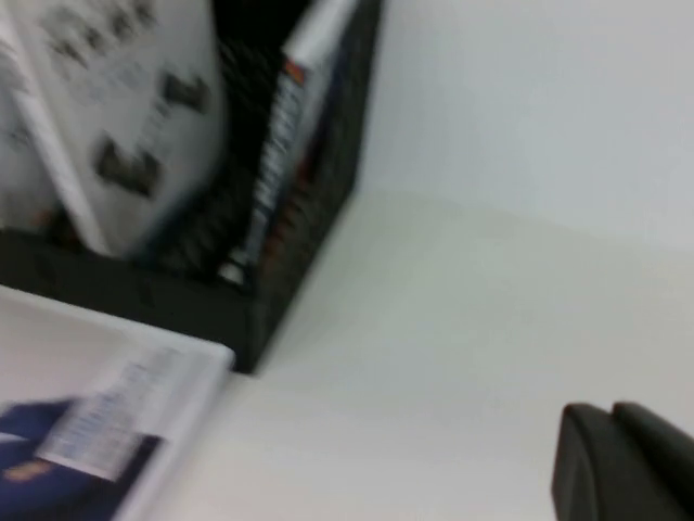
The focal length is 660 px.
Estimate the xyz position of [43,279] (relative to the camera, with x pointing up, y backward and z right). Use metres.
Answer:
(-0.004, -0.487, -0.221)

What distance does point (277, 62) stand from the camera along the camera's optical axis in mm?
573

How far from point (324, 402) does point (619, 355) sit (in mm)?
250

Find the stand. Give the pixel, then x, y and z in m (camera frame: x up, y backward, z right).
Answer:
(283, 272), at (0.001, -0.471, -0.044)

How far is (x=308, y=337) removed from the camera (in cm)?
52.5

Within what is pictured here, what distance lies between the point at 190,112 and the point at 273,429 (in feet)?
0.87

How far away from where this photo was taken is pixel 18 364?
46.6 centimetres

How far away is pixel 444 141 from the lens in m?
0.63

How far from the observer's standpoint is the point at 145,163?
0.49 m

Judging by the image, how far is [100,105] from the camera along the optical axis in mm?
420

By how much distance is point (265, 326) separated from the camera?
46.8cm

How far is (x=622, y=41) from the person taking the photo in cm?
52.8

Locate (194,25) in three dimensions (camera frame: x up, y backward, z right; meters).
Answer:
(0.192, -0.510, -0.116)

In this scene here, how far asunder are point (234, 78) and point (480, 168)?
0.25m

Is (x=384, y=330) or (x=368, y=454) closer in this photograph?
(x=368, y=454)

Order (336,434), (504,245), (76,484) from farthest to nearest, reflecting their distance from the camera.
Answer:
(504,245) > (336,434) > (76,484)

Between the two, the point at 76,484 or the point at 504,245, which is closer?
the point at 76,484

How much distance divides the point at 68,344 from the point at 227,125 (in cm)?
25.4
